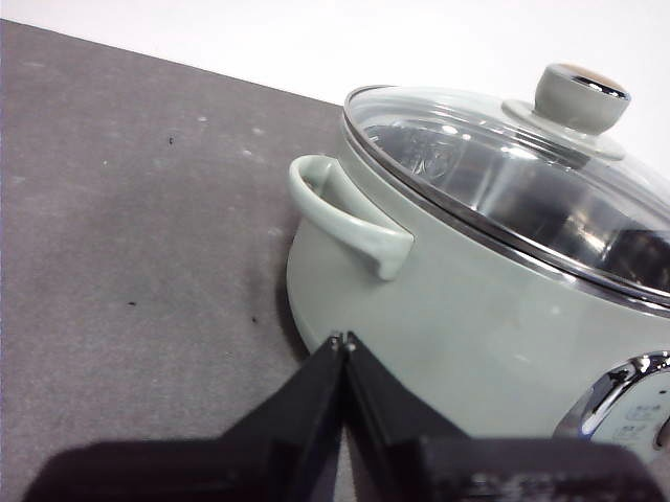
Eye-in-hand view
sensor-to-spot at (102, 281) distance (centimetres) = 29
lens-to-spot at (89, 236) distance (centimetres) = 32
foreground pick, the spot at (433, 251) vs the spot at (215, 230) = spot at (433, 251)
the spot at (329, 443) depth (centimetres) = 10
